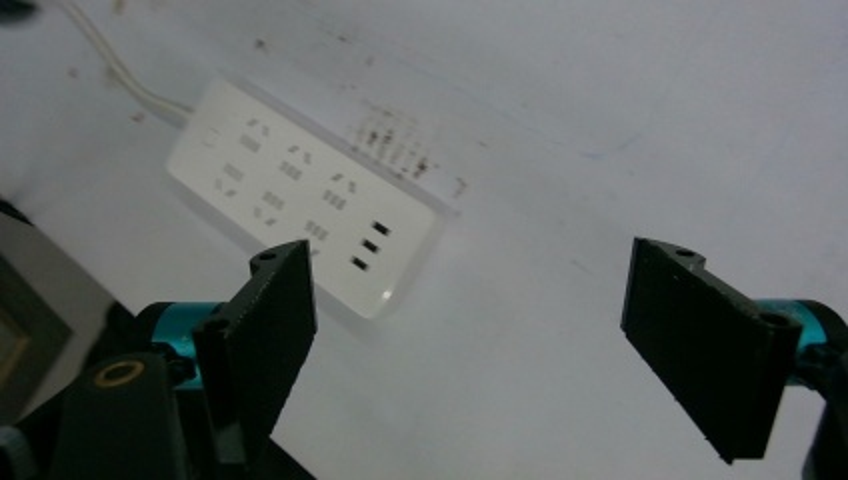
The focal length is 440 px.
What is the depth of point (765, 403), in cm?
6.8
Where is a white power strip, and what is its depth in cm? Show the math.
Location: (295, 193)
Edge pixels: (267, 244), (333, 146)
Apparent size = √((333 - 267)² + (244 - 146)²) = 118 px
Actual size ≈ 8.5 cm
Distance = focal length · actual size / apparent size = 440 · 8.5 / 118 = 31.7 cm
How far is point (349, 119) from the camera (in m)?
0.335
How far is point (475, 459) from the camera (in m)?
0.295
